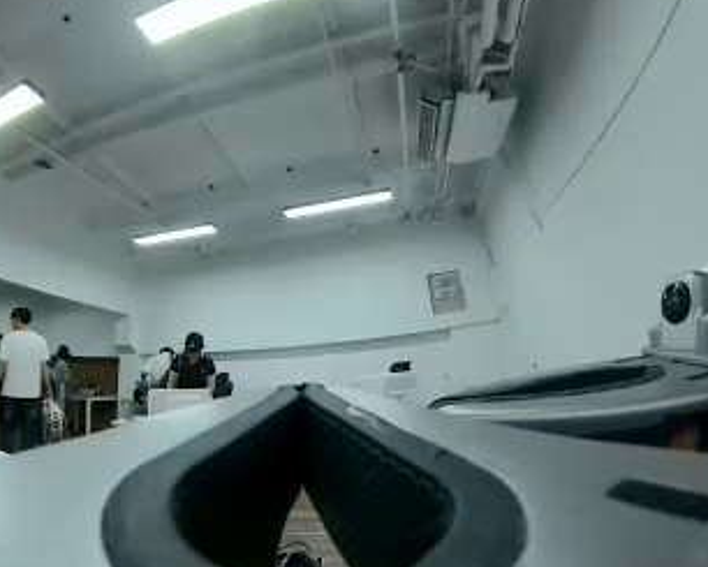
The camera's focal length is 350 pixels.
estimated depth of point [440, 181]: 4.02 m.
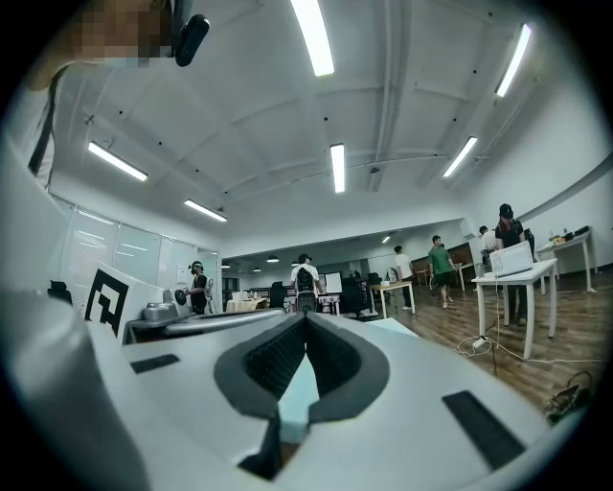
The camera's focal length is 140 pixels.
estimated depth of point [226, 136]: 2.14 m.
